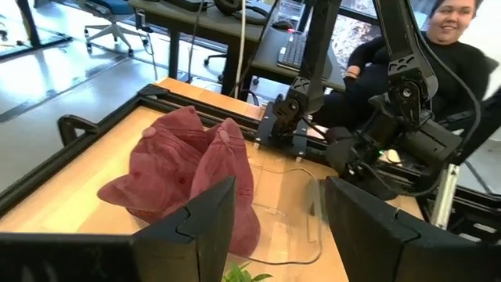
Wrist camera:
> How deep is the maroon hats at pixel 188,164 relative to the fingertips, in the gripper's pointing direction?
Roughly 18.7cm.
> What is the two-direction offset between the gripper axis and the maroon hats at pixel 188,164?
Left: 9.0cm, down: 7.3cm.
